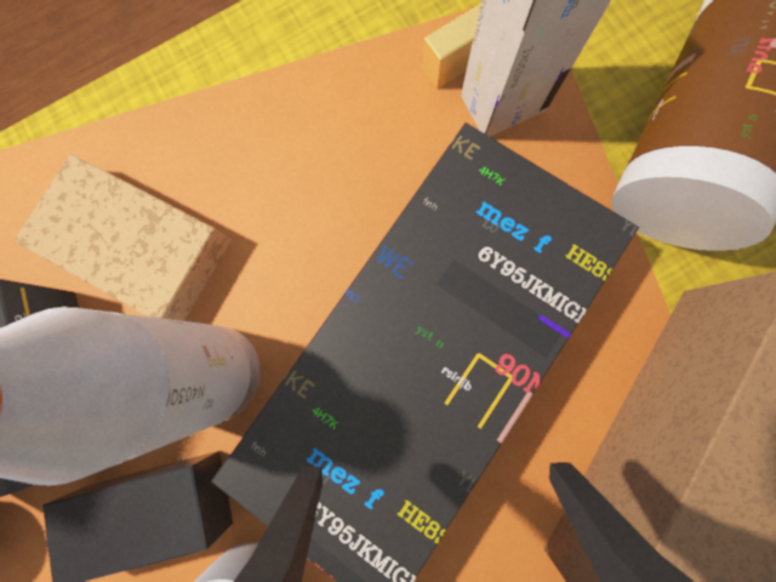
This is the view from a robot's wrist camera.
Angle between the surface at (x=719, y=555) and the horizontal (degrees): 0
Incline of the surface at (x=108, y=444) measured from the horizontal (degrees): 65
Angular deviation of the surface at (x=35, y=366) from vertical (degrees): 25
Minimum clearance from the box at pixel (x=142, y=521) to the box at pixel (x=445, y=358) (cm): 1
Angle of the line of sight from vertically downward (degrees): 9
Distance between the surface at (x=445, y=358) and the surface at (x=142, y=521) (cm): 16
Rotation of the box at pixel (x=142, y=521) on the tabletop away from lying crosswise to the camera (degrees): 15
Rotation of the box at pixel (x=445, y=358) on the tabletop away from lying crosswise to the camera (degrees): 55
